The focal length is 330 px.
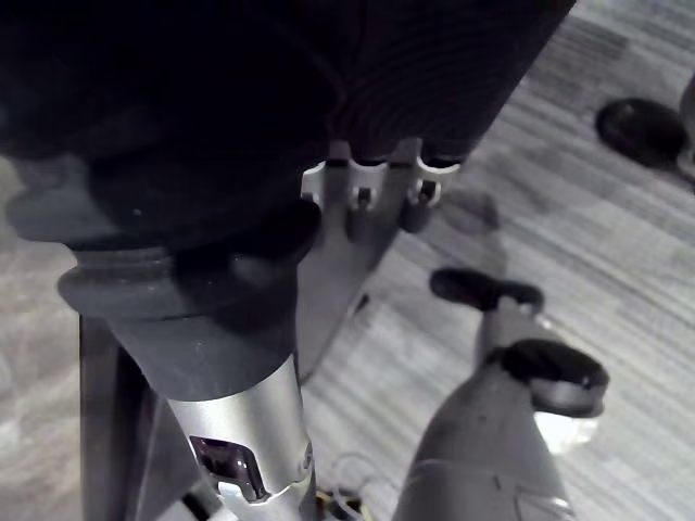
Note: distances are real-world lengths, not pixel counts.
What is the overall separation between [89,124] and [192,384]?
0.157 ft

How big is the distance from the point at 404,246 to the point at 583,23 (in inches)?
15.54

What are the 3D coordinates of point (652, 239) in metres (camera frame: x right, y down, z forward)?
(0.435, -0.047, 0.445)

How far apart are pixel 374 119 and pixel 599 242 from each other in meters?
0.554

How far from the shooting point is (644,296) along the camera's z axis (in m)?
0.471

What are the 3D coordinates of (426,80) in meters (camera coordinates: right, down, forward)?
(0.017, -0.037, 0.062)

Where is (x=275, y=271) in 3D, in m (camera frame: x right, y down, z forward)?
(-0.012, 0.000, 0.059)

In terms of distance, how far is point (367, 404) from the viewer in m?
0.807

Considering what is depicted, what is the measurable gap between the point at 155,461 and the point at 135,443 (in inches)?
1.60

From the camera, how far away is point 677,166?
0.411 m

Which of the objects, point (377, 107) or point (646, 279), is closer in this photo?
point (377, 107)

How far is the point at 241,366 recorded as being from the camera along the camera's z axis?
0.211 ft

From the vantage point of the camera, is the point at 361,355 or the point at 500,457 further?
the point at 361,355

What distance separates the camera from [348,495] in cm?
94.1

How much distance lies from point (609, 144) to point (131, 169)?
0.581m

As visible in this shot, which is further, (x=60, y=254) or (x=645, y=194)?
(x=645, y=194)

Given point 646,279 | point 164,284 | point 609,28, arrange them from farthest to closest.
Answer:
point 646,279 → point 609,28 → point 164,284

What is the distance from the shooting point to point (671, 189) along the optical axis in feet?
1.374

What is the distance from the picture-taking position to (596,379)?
297 mm

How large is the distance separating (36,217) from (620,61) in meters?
0.595

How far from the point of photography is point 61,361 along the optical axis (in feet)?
0.331

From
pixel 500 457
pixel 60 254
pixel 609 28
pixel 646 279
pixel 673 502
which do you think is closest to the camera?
pixel 60 254

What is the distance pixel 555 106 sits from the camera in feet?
1.479
